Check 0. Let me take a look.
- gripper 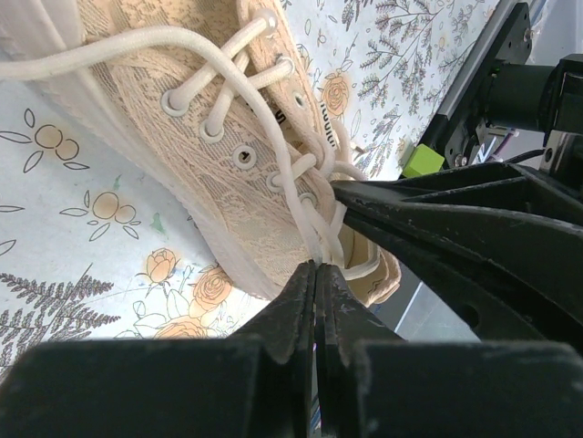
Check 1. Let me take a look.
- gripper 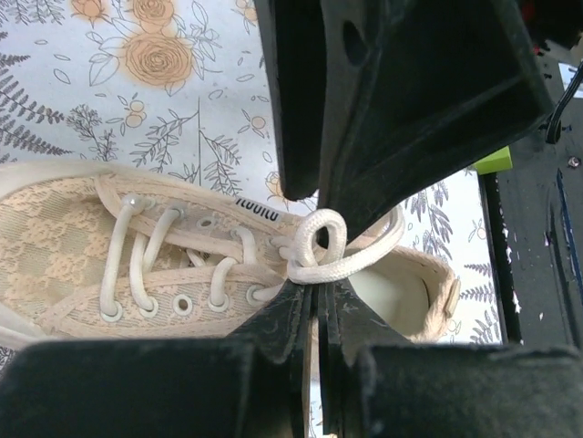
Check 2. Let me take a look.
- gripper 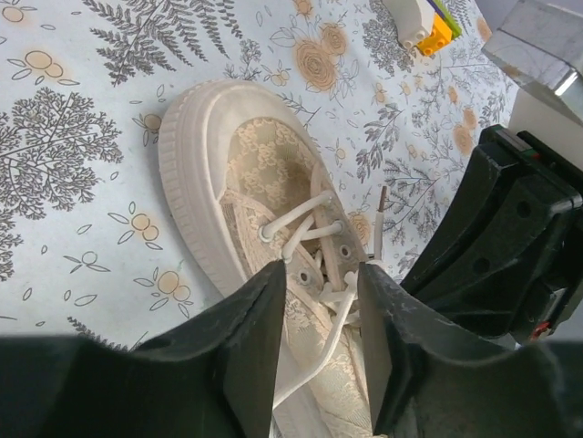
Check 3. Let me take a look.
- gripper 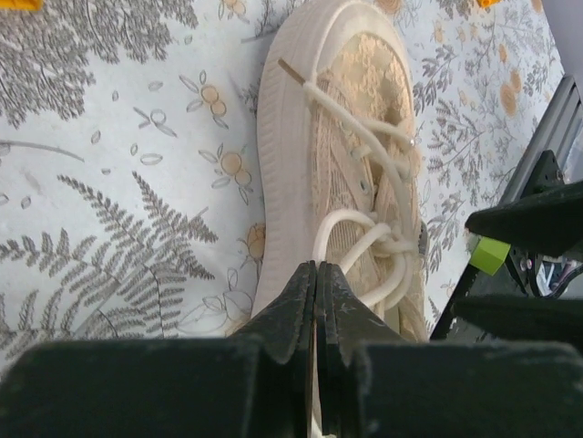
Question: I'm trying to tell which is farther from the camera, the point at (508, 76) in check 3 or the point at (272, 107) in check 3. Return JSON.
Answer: {"estimate": "point at (508, 76) in check 3"}

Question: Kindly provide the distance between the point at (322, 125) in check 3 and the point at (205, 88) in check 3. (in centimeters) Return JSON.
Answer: {"estimate_cm": 6.8}

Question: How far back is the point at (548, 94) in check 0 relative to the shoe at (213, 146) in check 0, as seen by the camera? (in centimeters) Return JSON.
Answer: {"estimate_cm": 19.2}

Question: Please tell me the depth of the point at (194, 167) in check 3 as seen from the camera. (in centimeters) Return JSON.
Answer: {"estimate_cm": 19.9}

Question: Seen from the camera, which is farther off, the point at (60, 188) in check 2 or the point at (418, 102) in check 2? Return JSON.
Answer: {"estimate": "point at (418, 102) in check 2"}

